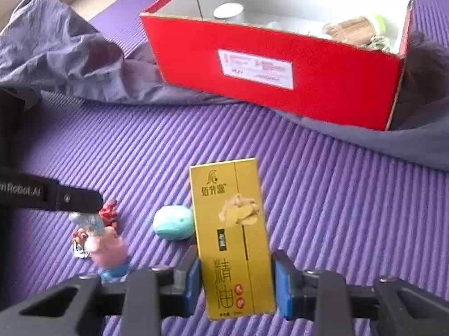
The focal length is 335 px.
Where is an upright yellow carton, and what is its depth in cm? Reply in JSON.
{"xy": [232, 234], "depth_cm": 12.7}
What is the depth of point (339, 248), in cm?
26.3
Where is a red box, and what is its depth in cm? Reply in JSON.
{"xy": [281, 70], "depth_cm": 31.1}
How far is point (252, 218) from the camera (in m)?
0.127
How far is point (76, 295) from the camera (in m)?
0.076
